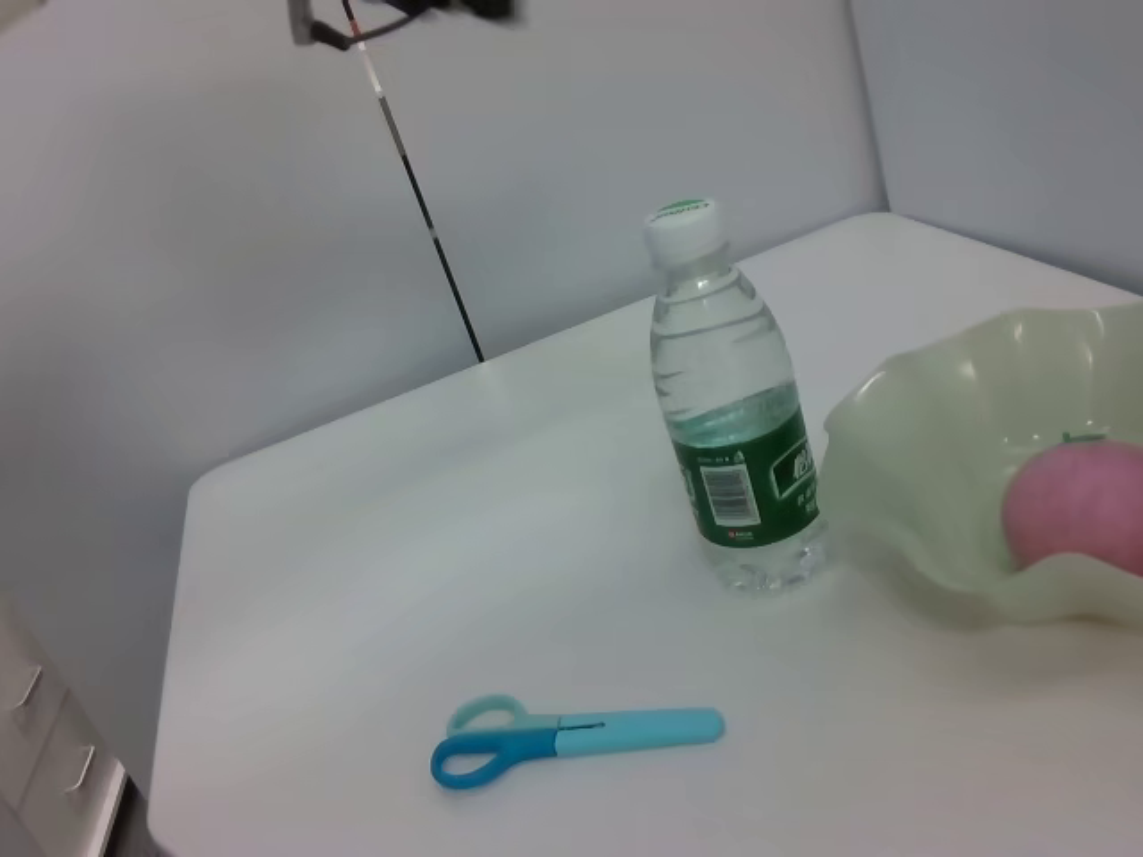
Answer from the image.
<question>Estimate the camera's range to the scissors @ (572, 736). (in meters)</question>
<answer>0.442 meters</answer>
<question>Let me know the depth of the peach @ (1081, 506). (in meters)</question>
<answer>0.405 meters</answer>
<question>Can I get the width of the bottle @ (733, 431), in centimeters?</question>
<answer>5.8 centimeters</answer>
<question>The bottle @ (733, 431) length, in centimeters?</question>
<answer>17.9 centimeters</answer>
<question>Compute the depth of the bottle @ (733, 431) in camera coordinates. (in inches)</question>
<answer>18.0 inches</answer>
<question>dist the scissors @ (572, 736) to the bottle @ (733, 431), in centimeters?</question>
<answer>14.3 centimeters</answer>
